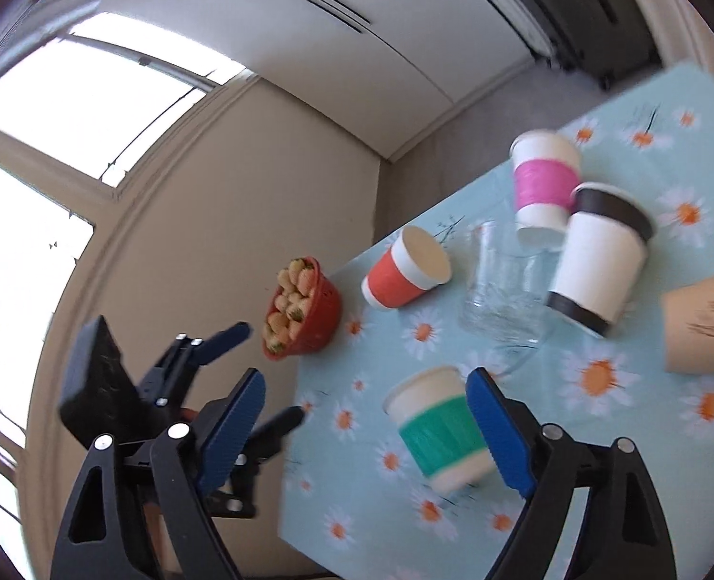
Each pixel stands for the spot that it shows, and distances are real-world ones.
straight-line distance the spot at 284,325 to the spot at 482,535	40.1 cm
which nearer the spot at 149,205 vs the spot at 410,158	the spot at 149,205
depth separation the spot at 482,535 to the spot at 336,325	31.5 cm
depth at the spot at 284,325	46.3 cm
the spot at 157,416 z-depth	17.0 cm
